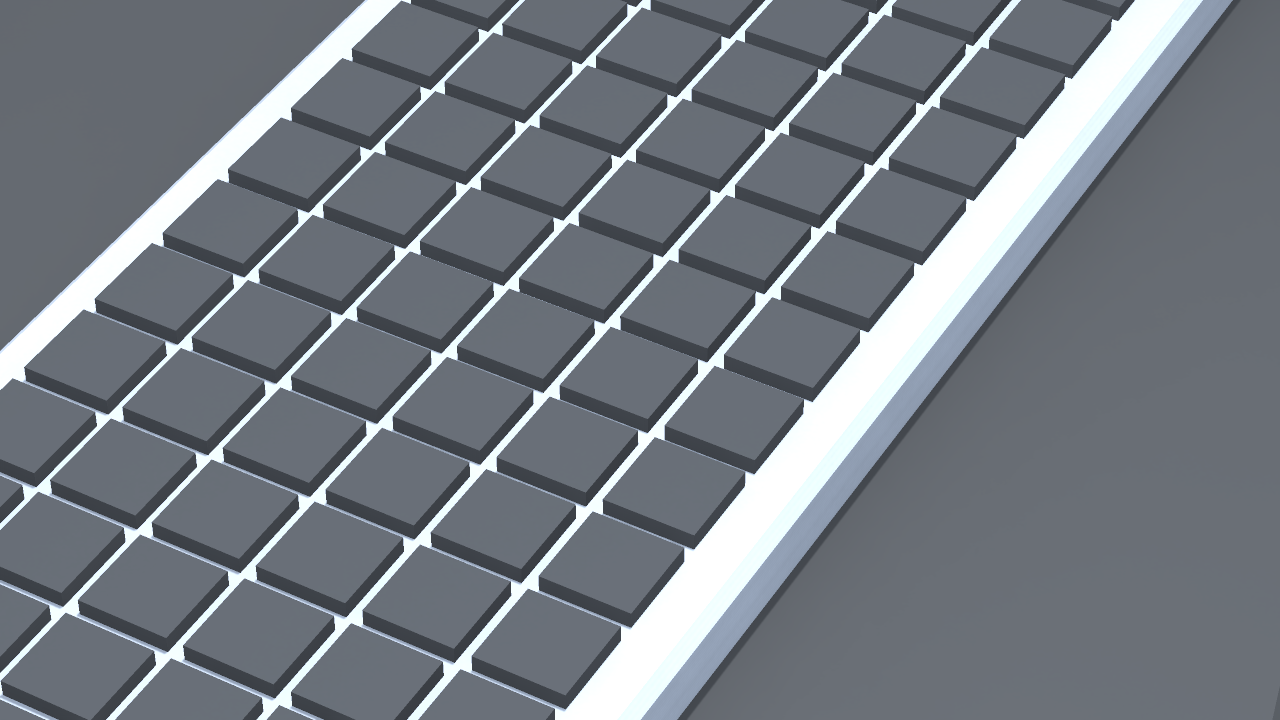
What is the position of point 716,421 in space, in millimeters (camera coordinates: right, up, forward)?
(12, -10, 620)

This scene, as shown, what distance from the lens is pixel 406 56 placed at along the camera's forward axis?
0.69 m

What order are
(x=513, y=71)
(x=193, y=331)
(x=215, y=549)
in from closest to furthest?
(x=215, y=549) < (x=193, y=331) < (x=513, y=71)

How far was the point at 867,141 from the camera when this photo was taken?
67.2 centimetres

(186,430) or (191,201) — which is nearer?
(186,430)

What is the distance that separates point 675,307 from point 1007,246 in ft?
0.19

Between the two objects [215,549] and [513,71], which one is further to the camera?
[513,71]

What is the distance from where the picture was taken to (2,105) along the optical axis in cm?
70.8

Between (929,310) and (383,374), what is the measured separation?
0.09 metres

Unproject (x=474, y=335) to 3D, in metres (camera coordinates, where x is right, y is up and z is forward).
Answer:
(-0.026, 0.004, 0.636)

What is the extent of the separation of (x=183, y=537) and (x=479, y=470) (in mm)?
47

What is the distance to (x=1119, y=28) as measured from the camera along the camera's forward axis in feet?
2.29

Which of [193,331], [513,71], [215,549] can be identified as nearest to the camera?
[215,549]

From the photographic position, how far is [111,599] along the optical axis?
59.2cm

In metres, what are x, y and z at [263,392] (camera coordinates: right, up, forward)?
(-0.059, -0.005, 0.629)

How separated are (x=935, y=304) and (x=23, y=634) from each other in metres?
0.16

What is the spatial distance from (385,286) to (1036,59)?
4.94 inches

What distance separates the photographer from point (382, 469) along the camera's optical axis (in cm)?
61.3

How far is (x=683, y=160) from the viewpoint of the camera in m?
0.67

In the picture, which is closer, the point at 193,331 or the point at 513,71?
the point at 193,331

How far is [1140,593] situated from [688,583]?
72 millimetres

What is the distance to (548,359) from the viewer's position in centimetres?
63.1

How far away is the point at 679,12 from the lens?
2.298 feet
